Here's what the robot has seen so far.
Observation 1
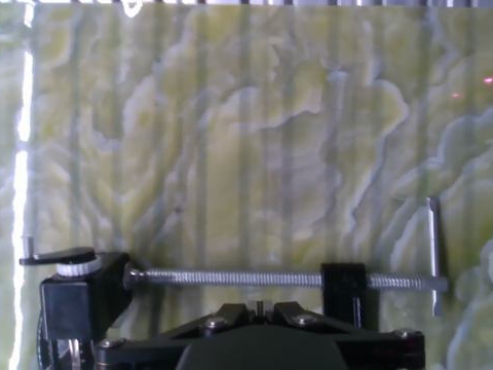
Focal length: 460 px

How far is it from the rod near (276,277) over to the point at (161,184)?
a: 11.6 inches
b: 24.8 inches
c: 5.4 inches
c
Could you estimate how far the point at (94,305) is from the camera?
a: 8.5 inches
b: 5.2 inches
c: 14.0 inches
c
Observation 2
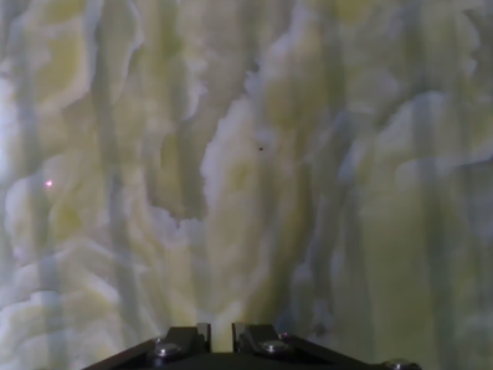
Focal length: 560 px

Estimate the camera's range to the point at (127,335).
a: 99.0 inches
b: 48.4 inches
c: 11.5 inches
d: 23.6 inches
c
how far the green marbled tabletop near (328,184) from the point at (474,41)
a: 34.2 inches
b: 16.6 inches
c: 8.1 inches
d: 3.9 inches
d
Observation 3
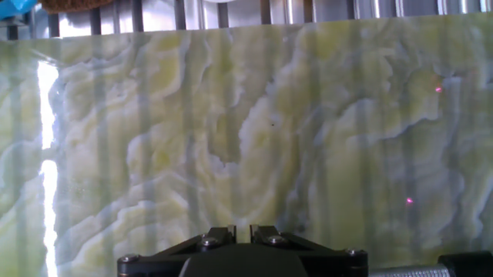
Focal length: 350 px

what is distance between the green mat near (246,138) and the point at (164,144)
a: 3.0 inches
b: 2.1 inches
a
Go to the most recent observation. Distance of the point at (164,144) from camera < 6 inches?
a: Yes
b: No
b
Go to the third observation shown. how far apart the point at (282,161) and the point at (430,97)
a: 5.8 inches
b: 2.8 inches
a
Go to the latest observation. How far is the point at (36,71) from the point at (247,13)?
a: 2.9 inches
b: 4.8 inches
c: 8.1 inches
c
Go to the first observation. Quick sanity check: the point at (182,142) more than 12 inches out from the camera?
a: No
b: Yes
b
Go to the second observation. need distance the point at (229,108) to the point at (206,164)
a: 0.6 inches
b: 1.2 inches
b
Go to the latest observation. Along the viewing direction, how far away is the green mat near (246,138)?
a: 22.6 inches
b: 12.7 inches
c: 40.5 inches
b
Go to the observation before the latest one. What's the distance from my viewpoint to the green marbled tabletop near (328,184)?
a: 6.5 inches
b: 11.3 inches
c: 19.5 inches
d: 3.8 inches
b
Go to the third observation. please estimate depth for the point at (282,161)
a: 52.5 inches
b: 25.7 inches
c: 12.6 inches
c
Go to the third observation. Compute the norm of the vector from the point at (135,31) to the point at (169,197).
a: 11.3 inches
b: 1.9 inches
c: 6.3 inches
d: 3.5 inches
c
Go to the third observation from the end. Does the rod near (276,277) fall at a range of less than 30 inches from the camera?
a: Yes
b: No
a
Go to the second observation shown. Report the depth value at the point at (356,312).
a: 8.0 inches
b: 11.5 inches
b
